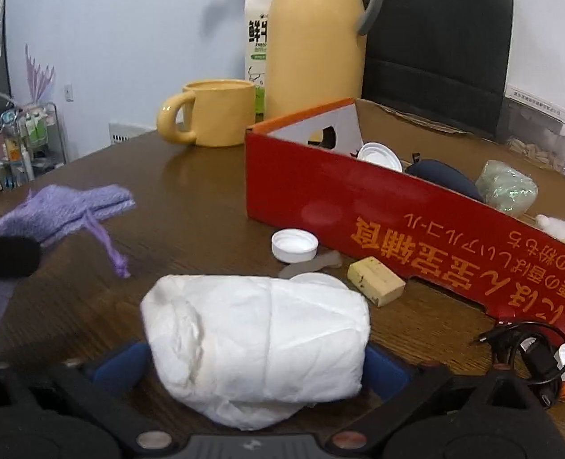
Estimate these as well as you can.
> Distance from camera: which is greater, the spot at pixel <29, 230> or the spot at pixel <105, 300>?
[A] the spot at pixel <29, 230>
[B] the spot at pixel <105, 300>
[B] the spot at pixel <105, 300>
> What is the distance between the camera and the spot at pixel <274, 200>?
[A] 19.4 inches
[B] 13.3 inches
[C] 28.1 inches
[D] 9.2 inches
[D] 9.2 inches
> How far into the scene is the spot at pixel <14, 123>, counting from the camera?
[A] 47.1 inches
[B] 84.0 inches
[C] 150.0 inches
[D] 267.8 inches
[A] 47.1 inches
